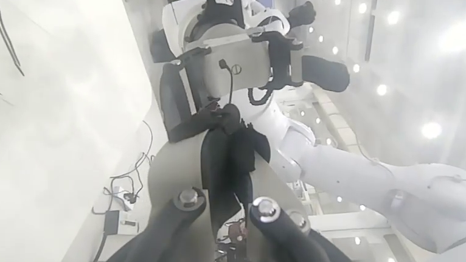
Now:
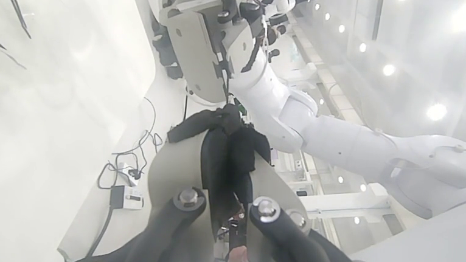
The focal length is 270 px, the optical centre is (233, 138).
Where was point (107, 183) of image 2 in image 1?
[101, 208]
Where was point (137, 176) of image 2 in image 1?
[132, 200]
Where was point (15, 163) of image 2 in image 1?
[1, 206]
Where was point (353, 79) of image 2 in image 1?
[349, 98]
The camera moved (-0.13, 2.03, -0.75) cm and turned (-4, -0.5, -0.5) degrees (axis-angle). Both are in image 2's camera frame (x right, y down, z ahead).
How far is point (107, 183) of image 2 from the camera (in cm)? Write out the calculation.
In image 1: (101, 208)
Lens distortion: small
Corrected for the turn = (101, 208) rotated by (4, 0.5, 0.5) degrees = (105, 187)
Shift in y = 187 - 183 = 4 px, too small to triangulate
Estimated depth ≈ 152.4 cm
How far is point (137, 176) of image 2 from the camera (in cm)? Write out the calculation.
In image 1: (132, 200)
Lens distortion: small
Corrected for the turn = (132, 200) rotated by (4, 0.5, 0.5) degrees = (136, 179)
Shift in y = 179 - 176 = 3 px, too small to triangulate
Estimated depth ≈ 174.2 cm
